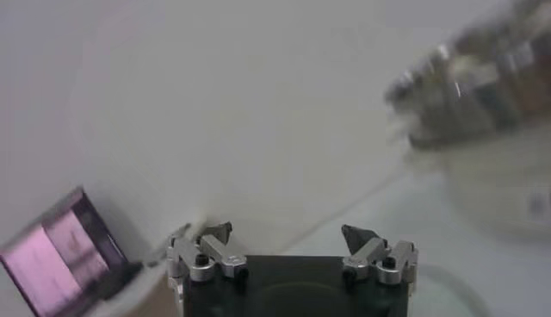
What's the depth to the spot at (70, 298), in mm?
775
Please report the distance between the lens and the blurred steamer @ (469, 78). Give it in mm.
268
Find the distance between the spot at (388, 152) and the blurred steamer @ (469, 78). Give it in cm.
42.6
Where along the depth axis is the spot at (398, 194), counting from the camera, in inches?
24.2
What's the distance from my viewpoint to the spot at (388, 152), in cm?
68.1
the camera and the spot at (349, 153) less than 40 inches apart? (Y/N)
Y
